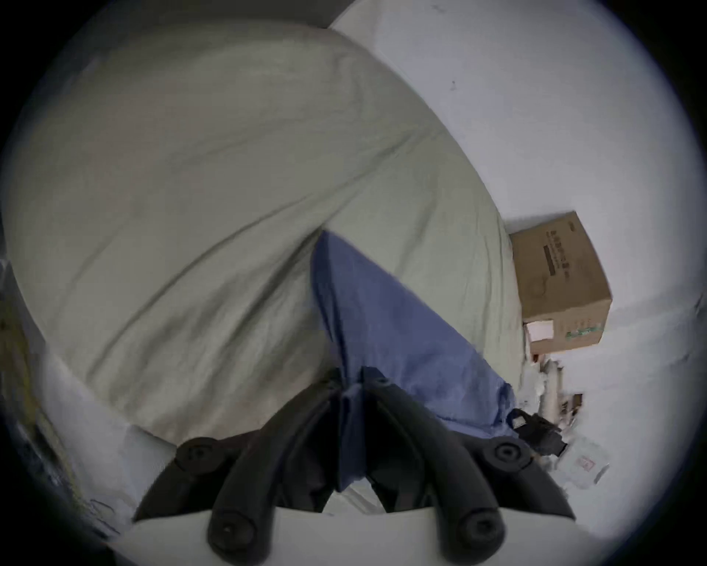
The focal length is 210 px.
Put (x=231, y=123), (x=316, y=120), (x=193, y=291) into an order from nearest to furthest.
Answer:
(x=193, y=291) < (x=231, y=123) < (x=316, y=120)

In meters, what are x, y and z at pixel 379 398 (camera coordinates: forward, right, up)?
(0.075, 0.010, -0.046)

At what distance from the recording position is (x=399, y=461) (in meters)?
0.055

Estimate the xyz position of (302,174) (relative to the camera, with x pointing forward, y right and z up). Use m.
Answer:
(0.174, -0.048, 0.102)

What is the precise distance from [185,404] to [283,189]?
173 mm

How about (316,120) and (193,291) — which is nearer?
(193,291)

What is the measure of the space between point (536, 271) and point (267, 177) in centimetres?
120.7

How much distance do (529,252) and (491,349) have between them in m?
0.910

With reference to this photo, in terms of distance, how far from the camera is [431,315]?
0.757 feet

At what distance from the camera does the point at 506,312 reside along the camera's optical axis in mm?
531

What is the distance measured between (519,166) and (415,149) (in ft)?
2.799

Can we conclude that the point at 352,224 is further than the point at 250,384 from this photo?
Yes

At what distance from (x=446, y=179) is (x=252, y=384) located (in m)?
0.530

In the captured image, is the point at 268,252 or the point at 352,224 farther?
the point at 352,224

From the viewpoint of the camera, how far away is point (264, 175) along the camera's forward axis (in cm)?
14.9

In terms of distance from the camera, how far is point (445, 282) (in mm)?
292

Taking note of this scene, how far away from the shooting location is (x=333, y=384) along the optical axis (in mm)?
90

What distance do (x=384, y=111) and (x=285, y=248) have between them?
0.393 meters

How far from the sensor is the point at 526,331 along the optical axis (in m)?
0.760

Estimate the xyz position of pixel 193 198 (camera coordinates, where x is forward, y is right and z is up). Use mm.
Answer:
(110, -112, 59)

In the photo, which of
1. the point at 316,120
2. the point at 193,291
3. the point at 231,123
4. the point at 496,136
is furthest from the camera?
the point at 496,136

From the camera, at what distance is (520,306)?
0.794 m

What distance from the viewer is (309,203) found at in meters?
0.172
